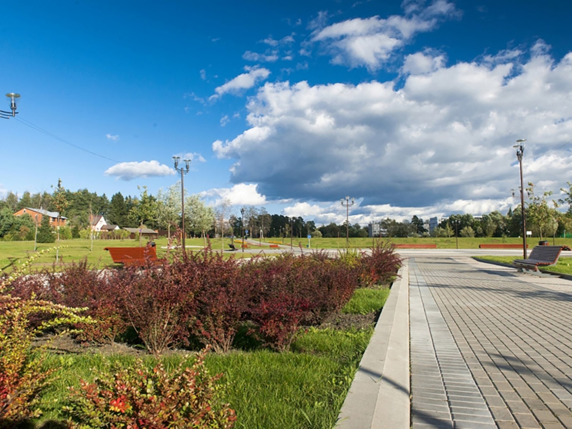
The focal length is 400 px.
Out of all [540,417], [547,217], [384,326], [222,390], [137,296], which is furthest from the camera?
[547,217]

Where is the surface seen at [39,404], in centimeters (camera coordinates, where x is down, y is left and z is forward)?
(137, 178, 280)

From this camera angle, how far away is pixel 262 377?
3531mm

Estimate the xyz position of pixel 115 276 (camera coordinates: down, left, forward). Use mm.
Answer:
(892, 2473, 5660)

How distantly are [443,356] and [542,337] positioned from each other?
6.02ft

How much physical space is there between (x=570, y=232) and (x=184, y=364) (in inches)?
3597

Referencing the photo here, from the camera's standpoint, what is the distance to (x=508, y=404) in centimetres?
330

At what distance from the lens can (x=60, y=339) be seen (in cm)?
528

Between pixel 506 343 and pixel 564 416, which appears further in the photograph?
pixel 506 343

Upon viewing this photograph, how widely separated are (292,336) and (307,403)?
168 cm

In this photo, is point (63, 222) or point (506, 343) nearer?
point (506, 343)

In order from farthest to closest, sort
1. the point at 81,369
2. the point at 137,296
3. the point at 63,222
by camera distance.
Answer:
the point at 63,222 > the point at 137,296 > the point at 81,369

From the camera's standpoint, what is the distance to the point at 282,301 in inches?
184

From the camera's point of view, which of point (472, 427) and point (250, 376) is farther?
point (250, 376)

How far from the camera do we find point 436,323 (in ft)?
21.6

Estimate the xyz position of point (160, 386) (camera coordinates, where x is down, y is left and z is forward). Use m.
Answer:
(0.92, 0.67, 2.09)

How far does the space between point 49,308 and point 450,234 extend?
80.4 metres

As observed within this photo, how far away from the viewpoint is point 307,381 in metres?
3.43

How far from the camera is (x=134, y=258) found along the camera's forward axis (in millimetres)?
13559

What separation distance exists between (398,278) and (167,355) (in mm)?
10589

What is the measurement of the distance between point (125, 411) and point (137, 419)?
0.24 feet

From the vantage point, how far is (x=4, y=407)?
207 centimetres

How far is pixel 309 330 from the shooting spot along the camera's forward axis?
5.85m
